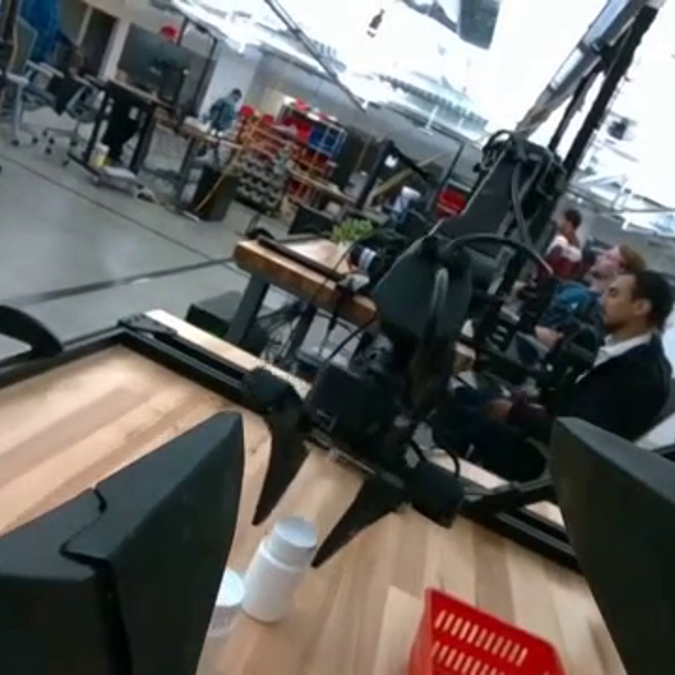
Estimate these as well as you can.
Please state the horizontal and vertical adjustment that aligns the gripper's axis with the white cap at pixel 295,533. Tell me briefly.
51 mm left and 225 mm down, roughly.
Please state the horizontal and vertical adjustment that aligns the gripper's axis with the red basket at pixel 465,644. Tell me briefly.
76 mm right and 316 mm down, roughly.
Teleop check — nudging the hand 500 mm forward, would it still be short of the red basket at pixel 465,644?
No
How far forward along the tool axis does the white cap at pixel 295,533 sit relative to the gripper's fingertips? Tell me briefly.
271 mm.
